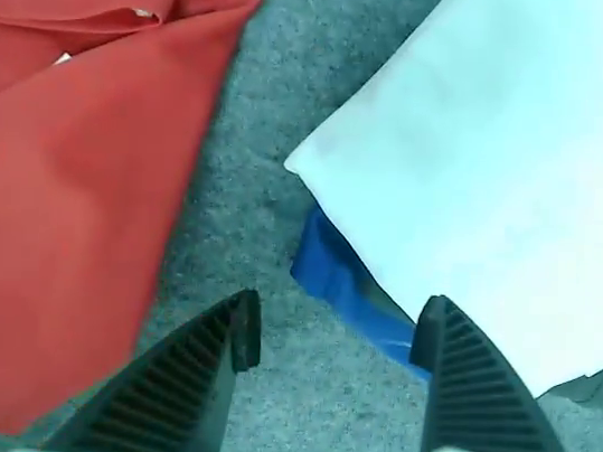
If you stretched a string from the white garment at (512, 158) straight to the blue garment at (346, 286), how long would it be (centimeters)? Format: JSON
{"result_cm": 8.8}

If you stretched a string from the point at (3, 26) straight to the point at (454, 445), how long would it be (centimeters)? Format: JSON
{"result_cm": 22.0}

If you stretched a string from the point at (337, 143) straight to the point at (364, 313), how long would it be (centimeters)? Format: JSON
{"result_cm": 8.9}

